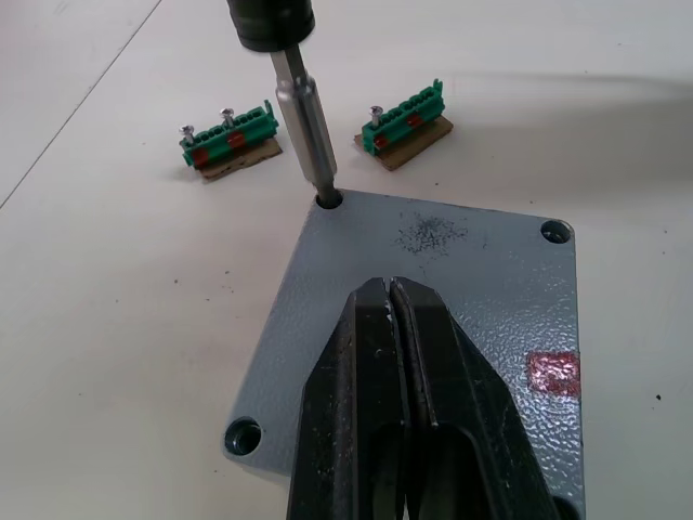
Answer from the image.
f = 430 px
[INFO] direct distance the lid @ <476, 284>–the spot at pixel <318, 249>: 4 cm
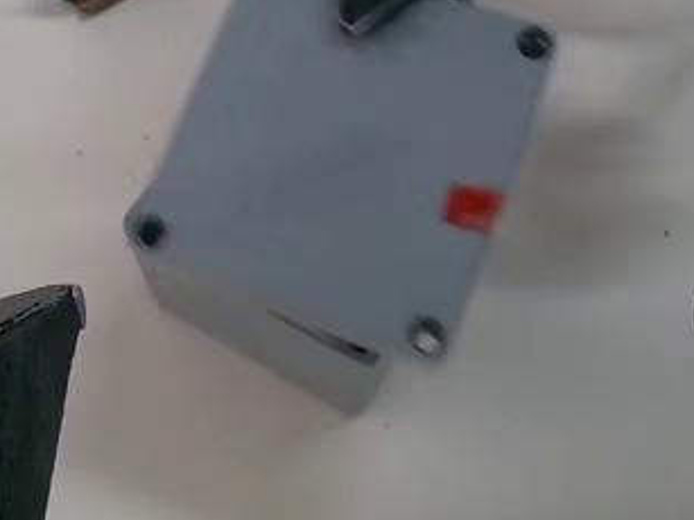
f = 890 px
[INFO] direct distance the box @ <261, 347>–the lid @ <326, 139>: 7 cm
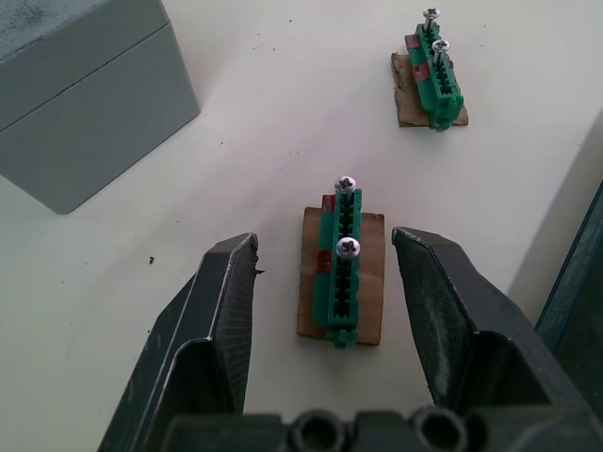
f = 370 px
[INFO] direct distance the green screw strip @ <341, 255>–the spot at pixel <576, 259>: 8 cm
